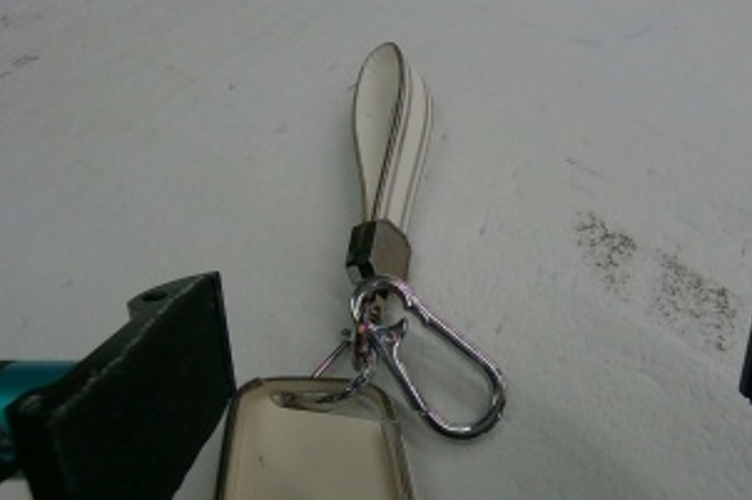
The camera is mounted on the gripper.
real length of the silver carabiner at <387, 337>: 1.8 inches
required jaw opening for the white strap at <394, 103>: 0.9 inches
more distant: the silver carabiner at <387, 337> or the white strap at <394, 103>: The white strap
